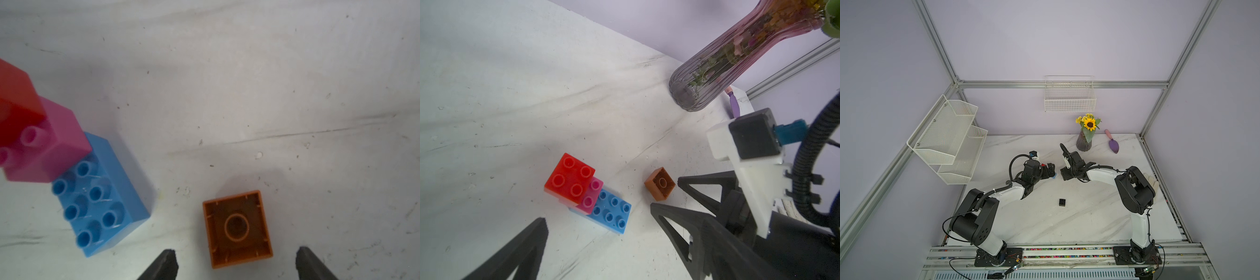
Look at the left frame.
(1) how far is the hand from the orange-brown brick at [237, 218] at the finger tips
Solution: 19 mm
